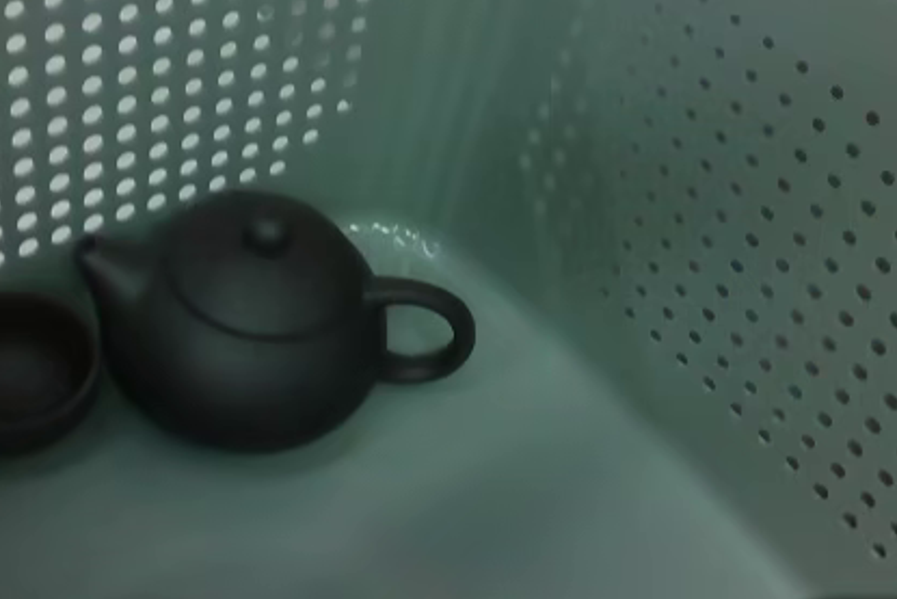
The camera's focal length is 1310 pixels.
Looking at the dark teapot, how wide is it? About 8.1 cm
Report the depth value at the dark teapot. About 34.4 cm
